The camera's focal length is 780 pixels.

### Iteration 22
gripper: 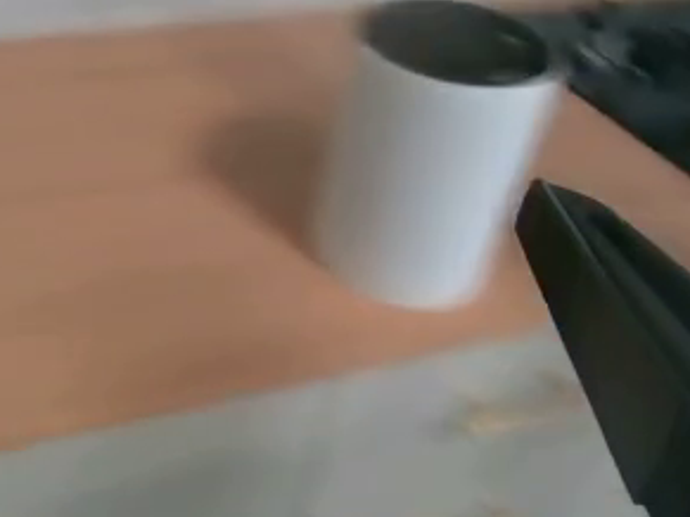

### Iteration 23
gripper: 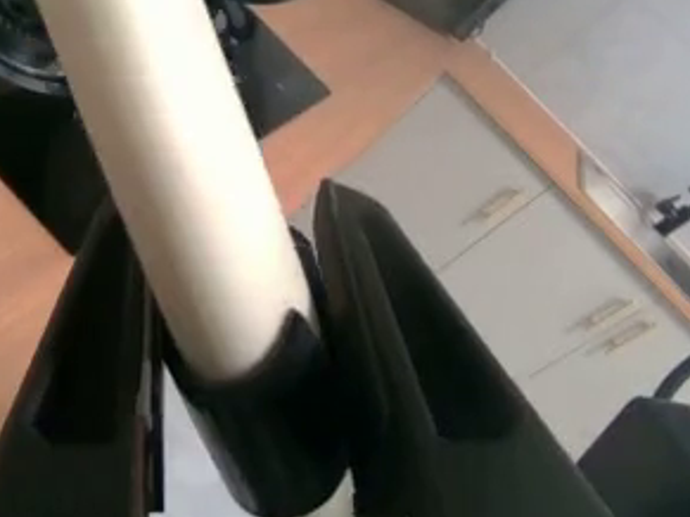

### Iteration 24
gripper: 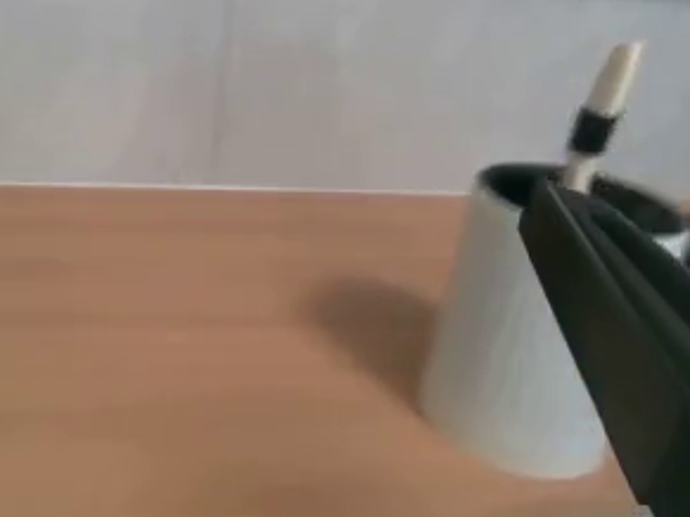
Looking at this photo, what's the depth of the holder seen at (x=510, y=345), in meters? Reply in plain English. The camera depth at the holder seen at (x=510, y=345) is 0.569 meters.
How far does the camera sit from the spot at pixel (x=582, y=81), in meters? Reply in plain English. The camera's distance to the spot at pixel (x=582, y=81) comes out to 1.129 meters.
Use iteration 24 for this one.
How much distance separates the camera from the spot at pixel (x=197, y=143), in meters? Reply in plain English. The camera is separated from the spot at pixel (x=197, y=143) by 1.003 meters.
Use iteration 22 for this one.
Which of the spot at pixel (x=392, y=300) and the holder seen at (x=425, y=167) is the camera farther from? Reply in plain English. Seen from the camera, of the spot at pixel (x=392, y=300) and the holder seen at (x=425, y=167) the further one is the spot at pixel (x=392, y=300).
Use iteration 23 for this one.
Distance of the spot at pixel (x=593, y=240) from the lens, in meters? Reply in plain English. Relative to the camera, the spot at pixel (x=593, y=240) sits at a depth of 1.805 meters.
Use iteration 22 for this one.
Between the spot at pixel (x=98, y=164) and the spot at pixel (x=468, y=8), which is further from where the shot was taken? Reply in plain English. Of the spot at pixel (x=468, y=8) and the spot at pixel (x=98, y=164), the one farther from the camera is the spot at pixel (x=98, y=164).
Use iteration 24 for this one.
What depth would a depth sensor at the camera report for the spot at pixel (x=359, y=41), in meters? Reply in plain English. The spot at pixel (x=359, y=41) appears at a camera distance of 1.014 meters.
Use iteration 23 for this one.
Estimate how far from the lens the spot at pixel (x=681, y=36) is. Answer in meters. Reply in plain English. The camera depth at the spot at pixel (x=681, y=36) is 1.950 meters.
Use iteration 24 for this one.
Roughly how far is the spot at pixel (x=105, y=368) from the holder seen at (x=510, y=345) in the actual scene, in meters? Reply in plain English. A straight line from the spot at pixel (x=105, y=368) to the holder seen at (x=510, y=345) would be 0.310 meters long.
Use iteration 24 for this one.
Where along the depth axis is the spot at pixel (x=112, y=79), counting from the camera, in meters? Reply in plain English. The camera is separated from the spot at pixel (x=112, y=79) by 0.923 meters.
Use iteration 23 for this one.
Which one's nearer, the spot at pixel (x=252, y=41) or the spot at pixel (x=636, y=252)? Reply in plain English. Measured from the camera, the closer of the spot at pixel (x=252, y=41) and the spot at pixel (x=636, y=252) is the spot at pixel (x=252, y=41).
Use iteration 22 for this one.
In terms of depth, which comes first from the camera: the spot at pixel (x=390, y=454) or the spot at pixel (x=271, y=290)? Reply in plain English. Weighing the spot at pixel (x=390, y=454) against the spot at pixel (x=271, y=290) for camera distance, the nearer is the spot at pixel (x=271, y=290).
